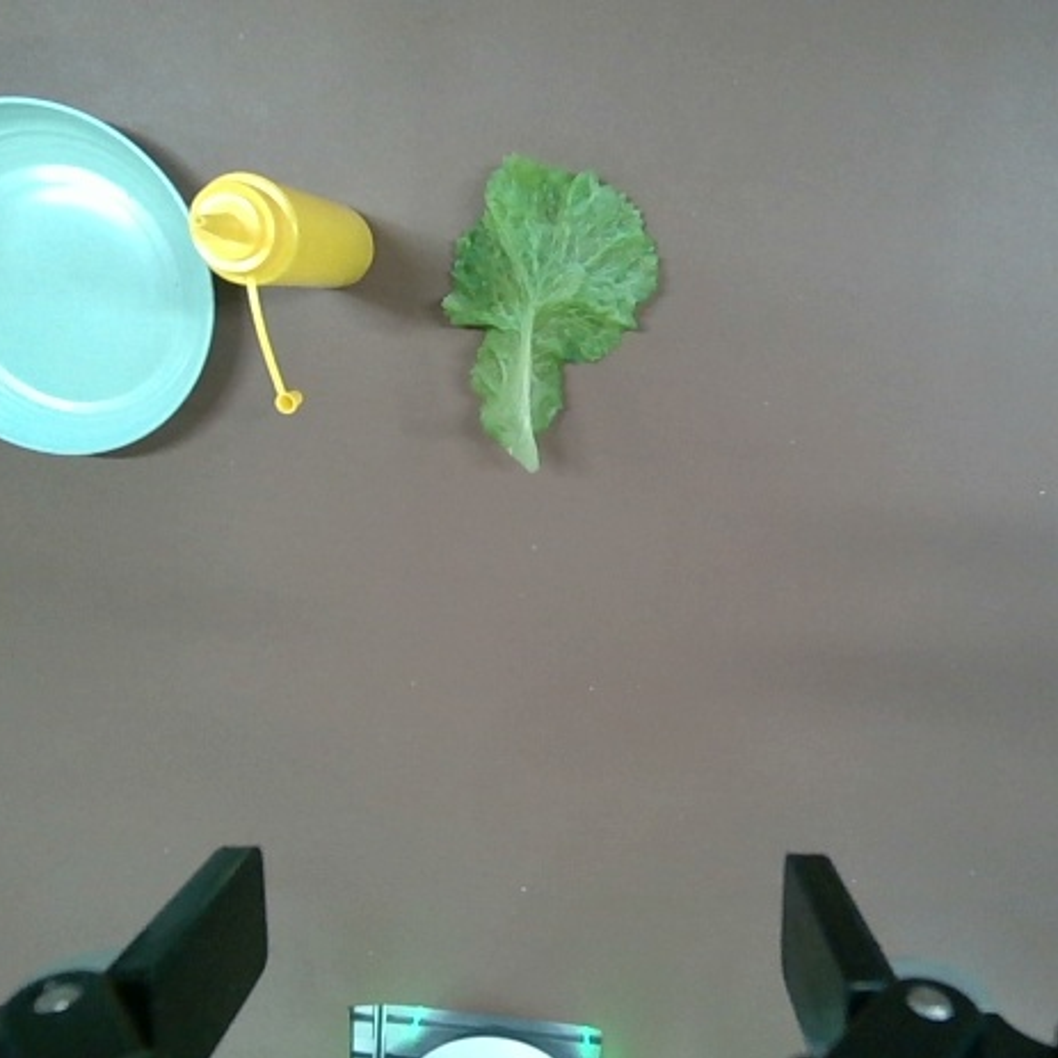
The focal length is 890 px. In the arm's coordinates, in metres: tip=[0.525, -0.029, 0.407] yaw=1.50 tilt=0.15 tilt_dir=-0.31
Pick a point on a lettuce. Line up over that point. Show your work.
Lettuce: pixel (544, 289)
Where the gripper would land: (590, 475)
Gap right in the picture ≈ -0.025 m
Gap up in the picture ≈ 0.114 m
Picture right, in the arm's axes = (cos(yaw), sin(yaw)) = (cos(1.50), sin(1.50)) = (0.071, 0.997)
Picture up, in the arm's axes = (-sin(yaw), cos(yaw)) = (-0.997, 0.071)
Move = gap right · picture right + gap up · picture up = -0.025 · (0.071, 0.997) + 0.114 · (-0.997, 0.071) = (-0.115, -0.017) m
Goal = tip + move = (0.525, -0.029) + (-0.115, -0.017) = (0.410, -0.046) m
Distance to move = √((-0.115)² + (-0.017)²) = 0.116 m
Already lined up (within 0.02 m)? 0.116 ≥ 0.02, so no
